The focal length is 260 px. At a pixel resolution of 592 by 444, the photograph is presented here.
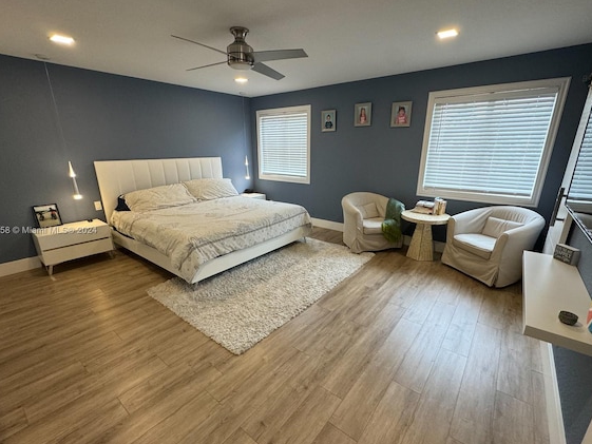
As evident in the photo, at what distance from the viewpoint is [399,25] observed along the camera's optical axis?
89.7 inches

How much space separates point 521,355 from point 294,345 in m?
1.68

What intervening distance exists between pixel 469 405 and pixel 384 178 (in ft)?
10.7

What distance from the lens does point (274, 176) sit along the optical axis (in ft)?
18.6

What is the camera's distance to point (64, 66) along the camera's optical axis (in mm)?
3335

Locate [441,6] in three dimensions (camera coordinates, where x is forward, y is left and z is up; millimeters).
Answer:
(1974, -1063, 1566)

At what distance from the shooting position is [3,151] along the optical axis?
3.02 metres

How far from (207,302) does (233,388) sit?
3.54 feet

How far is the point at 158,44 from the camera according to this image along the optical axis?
2.71 m

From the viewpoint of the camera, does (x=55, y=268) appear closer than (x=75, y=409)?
No

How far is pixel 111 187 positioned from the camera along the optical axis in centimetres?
381

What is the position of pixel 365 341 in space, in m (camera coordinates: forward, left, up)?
(2.06, -0.55, -0.95)

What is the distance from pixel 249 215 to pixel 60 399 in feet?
7.70

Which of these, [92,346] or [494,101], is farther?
[494,101]

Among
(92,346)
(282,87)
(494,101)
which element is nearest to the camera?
(92,346)

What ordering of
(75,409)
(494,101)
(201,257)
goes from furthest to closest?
1. (494,101)
2. (201,257)
3. (75,409)

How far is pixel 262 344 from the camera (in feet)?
6.70

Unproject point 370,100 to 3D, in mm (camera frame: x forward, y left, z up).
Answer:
(4120, -1152, 1854)

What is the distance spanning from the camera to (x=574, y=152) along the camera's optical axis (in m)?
2.63

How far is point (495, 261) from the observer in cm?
277

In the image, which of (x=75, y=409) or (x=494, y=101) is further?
(x=494, y=101)

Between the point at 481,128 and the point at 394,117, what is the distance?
1.13 metres

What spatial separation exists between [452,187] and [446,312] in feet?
6.52
